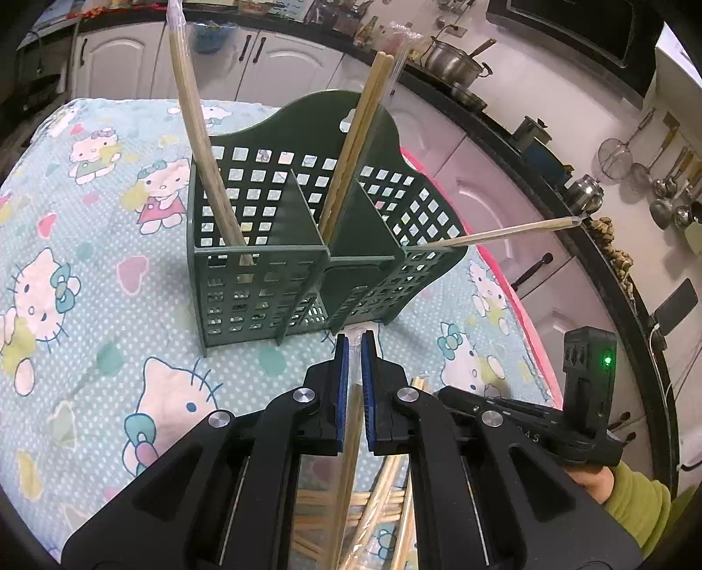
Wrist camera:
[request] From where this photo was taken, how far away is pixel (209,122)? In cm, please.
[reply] 33 centimetres
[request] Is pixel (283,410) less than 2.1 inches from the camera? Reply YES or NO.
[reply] NO
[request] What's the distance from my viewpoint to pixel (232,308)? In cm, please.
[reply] 14 centimetres
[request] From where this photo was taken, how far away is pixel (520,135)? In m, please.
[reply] 0.75 metres
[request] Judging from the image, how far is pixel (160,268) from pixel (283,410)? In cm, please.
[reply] 18 centimetres
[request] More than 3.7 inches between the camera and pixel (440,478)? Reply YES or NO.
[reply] NO
